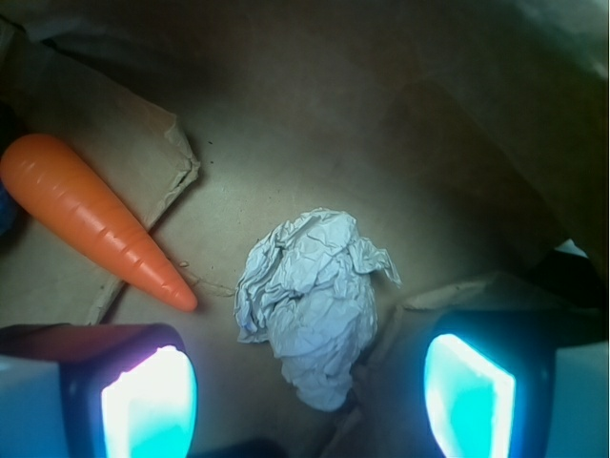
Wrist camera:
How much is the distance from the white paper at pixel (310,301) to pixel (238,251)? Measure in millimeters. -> 46 mm
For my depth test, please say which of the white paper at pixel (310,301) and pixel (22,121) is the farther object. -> pixel (22,121)
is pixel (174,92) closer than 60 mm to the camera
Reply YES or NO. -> NO
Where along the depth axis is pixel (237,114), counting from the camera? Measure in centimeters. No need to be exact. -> 13 cm
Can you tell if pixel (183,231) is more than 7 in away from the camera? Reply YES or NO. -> NO
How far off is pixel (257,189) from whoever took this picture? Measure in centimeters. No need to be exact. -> 13 cm
